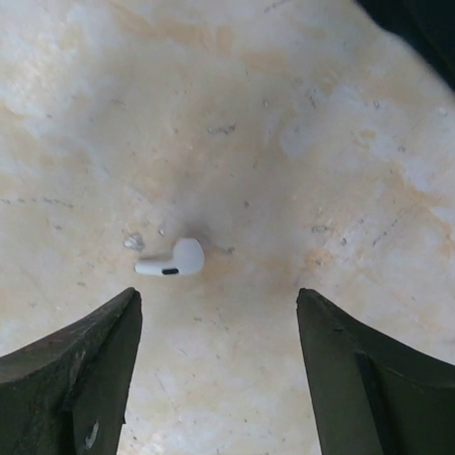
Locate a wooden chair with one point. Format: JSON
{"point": null}

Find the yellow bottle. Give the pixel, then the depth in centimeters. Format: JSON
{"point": null, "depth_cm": null}

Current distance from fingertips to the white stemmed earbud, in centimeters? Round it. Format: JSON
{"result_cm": 4}

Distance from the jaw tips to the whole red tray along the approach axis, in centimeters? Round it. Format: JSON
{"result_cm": null}

